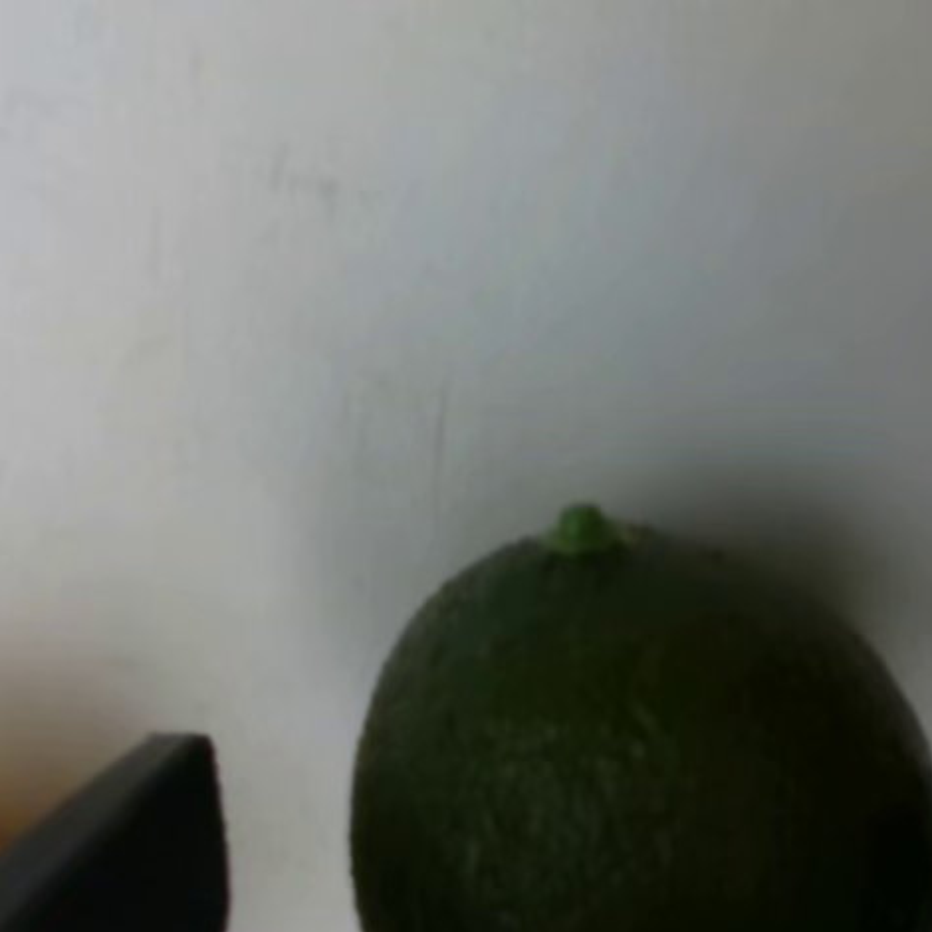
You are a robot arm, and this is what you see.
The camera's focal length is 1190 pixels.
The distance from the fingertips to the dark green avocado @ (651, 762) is 25 millimetres.
